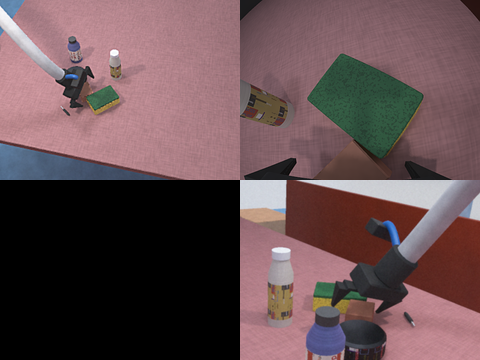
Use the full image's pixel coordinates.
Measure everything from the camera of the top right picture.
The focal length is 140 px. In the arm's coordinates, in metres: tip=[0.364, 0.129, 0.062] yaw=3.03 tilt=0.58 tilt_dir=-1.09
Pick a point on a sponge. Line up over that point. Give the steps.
Sponge: pixel (366, 103)
Going straight down, the gripper lands at: (358, 162)
Error right in the picture ≈ 0.018 m
Error up in the picture ≈ 0.056 m
Picture right, in the arm's axes = (cos(yaw), sin(yaw)) = (cos(3.03), sin(3.03)) = (-0.994, 0.111)
Picture up, in the arm's axes = (-sin(yaw), cos(yaw)) = (-0.111, -0.994)
Move = error right × picture right + error up × picture up = 0.018 × (-0.994, 0.111) + 0.056 × (-0.111, -0.994) = (-0.024, -0.054) m
Target = tip + move = (0.364, 0.129) + (-0.024, -0.054) = (0.340, 0.075) m
Length of the move = √((-0.024)² + (-0.054)²) = 0.059 m
Lined up before moving (within 0.02 m)? 0.059 ≥ 0.02, so no
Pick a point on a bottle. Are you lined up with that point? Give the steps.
Bottle: pixel (248, 100)
Going straight down, the gripper lands at: (358, 162)
Error right in the picture ≈ -0.102 m
Error up in the picture ≈ 0.056 m
Picture right, in the arm's axes = (cos(yaw), sin(yaw)) = (cos(3.03), sin(3.03)) = (-0.994, 0.111)
Picture up, in the arm's axes = (-sin(yaw), cos(yaw)) = (-0.111, -0.994)
Move = error right × picture right + error up × picture up = -0.102 × (-0.994, 0.111) + 0.056 × (-0.111, -0.994) = (0.095, -0.067) m
Target = tip + move = (0.364, 0.129) + (0.095, -0.067) = (0.459, 0.062) m
Length of the move = √(0.095² + (-0.067)²) = 0.116 m
Lined up (within 0.02 m)? 0.116 ≥ 0.02, so no
